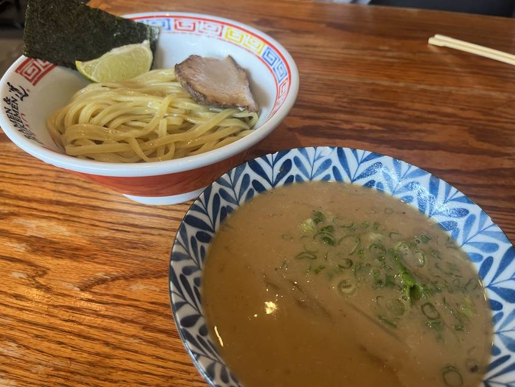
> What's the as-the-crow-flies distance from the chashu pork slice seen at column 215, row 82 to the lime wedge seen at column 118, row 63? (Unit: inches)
3.4 in
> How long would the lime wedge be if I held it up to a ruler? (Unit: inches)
2.3 in
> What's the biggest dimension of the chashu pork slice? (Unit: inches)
2.6 in
